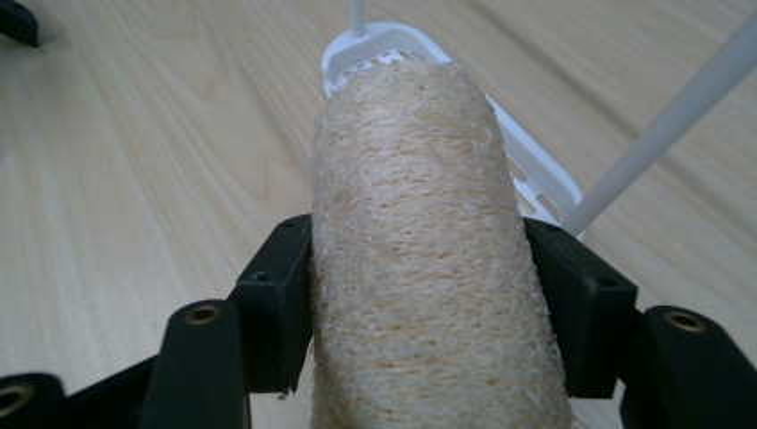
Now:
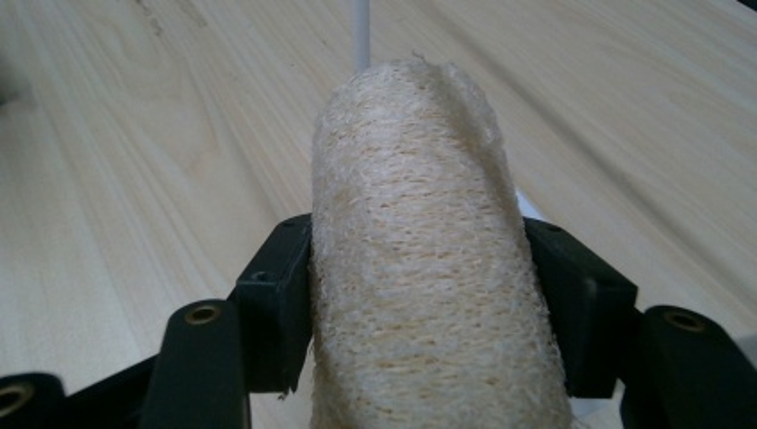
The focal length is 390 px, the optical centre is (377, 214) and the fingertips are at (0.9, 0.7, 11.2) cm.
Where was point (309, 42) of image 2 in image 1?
out of view
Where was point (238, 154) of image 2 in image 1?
[247, 81]
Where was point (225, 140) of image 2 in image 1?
[236, 70]
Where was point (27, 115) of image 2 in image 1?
[63, 53]
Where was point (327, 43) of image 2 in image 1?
out of view
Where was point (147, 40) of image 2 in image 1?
out of view
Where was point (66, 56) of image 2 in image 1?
[96, 5]
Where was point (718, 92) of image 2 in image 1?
[688, 24]
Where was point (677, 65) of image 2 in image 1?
[651, 2]
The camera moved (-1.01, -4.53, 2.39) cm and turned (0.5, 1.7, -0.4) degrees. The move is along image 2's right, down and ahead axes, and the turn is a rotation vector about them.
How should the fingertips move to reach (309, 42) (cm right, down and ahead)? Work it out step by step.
In image 1: out of view, so can't triangulate
Estimated depth ≈ 24.3 cm
Right of the camera = (x - centre x) · depth / focal length = (309 - 377) · 24.3 / 390 = -4.2 cm
Down from the camera = (y - centre y) · depth / focal length = (42 - 214) · 24.3 / 390 = -10.7 cm
From the fingertips = (right, down, depth) - fingertips = (-4.2, -10.7, 24.3) - (0.9, 0.7, 11.2) = (-5.1, -11.4, 13.1) cm
Would the fingertips close on that exact spot? no
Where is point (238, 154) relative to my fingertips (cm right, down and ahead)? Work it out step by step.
In image 1: (247, 81)
Lens distortion: small
Without the rotation = (247, 81) rotated by (-0.5, -1.7, 0.4) degrees = (235, 82)
Shift in y = 82 - 154 = -72 px
Pixels from centre = 82 - 214 = -132 px
Depth = (focal length · move down - pixels from centre · move ahead) / shift = (390 · (-4.53) - (-132) · 2.39) / (-72) = (-1766.7 - (-315.48)) / (-72) = -1451.22 / (-72) = 20.2 cm
Right of the camera = (x - centre x) · depth / focal length = (238 - 377) · 20.2 / 390 = -7.2 cm
Down from the camera = (y - centre y) · depth / focal length = (154 - 214) · 20.2 / 390 = -3.1 cm
From the fingertips = (right, down, depth) - fingertips = (-7.2, -3.1, 20.2) - (0.9, 0.7, 11.2) = (-8.1, -3.8, 9.0) cm
Would the fingertips close on that exact spot? no
